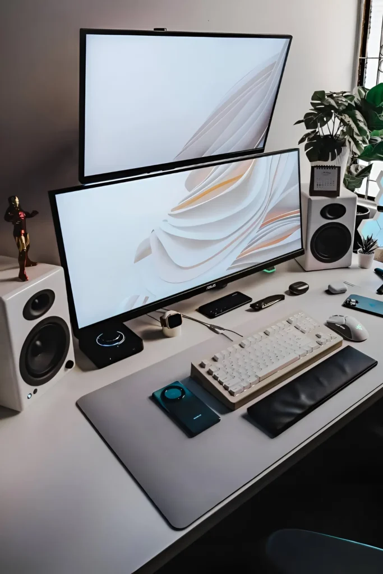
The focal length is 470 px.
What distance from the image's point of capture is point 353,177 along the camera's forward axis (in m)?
1.76

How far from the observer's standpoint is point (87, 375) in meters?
1.09

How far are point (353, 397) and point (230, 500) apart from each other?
14.8 inches

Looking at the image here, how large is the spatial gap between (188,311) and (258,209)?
1.20ft

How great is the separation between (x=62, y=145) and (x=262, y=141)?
64 centimetres

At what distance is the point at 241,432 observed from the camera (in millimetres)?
904

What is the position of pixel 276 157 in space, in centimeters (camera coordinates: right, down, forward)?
(25, -39, 140)

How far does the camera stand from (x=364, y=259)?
1.57 m

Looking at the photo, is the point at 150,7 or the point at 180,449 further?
the point at 150,7

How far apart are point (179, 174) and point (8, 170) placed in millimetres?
435

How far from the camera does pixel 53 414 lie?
970 millimetres

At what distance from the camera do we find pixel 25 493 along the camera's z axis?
0.79m

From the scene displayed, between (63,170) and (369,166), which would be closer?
(63,170)

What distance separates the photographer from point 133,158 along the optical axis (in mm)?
1215

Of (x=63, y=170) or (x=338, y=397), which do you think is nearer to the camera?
(x=338, y=397)

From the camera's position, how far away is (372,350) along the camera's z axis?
1.15m

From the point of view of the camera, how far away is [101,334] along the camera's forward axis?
121 cm

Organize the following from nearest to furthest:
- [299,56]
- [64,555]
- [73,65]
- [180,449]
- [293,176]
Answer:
[64,555], [180,449], [73,65], [293,176], [299,56]

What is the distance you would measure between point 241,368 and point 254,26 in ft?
3.90

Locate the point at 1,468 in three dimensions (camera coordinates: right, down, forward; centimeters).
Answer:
(-34, 33, 84)

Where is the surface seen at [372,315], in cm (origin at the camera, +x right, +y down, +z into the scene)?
(50, 8, 130)

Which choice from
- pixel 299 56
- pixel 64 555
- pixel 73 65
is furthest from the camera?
pixel 299 56

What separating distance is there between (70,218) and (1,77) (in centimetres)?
41
